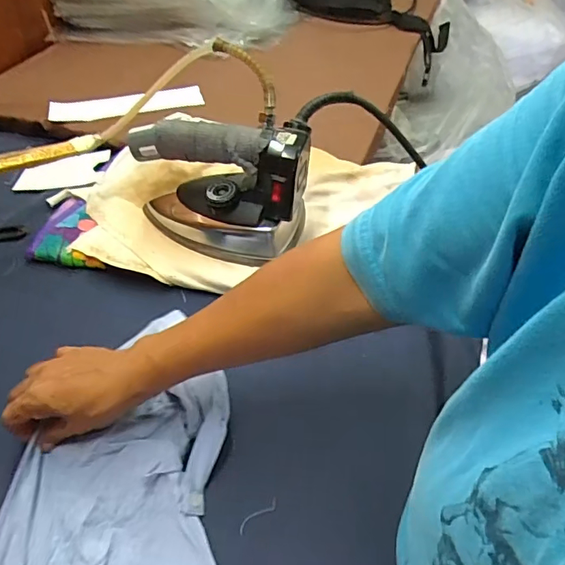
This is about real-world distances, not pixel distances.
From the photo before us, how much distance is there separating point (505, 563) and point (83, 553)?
304mm

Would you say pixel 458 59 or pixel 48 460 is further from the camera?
pixel 458 59

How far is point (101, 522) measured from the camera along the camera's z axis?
1.277ft

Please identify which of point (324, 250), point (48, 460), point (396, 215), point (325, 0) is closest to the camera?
point (396, 215)

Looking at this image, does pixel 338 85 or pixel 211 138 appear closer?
pixel 211 138

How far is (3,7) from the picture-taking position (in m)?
0.867

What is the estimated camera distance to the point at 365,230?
0.313 m

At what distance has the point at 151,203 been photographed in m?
0.601

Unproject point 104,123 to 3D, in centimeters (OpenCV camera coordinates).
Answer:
(-26.5, -23.6, 72.1)

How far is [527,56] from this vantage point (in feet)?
4.570

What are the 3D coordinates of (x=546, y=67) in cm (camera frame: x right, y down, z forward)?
(78.4, -64.1, 144.2)

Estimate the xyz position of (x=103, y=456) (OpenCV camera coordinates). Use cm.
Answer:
(-14.9, 14.5, 41.1)

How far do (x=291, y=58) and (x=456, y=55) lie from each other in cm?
35.7

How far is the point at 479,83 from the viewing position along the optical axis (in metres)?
1.033

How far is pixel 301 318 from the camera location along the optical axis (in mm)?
345

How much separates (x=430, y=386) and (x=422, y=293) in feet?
0.664

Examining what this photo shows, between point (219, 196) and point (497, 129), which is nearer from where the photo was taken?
point (497, 129)

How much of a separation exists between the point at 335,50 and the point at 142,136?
620 mm

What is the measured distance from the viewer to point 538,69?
4.729 feet

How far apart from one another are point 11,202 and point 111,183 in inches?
5.63

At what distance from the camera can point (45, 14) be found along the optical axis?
3.174 ft

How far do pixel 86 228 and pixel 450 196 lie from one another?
1.560 feet

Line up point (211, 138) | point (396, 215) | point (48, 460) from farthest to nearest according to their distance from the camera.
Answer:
point (211, 138), point (48, 460), point (396, 215)
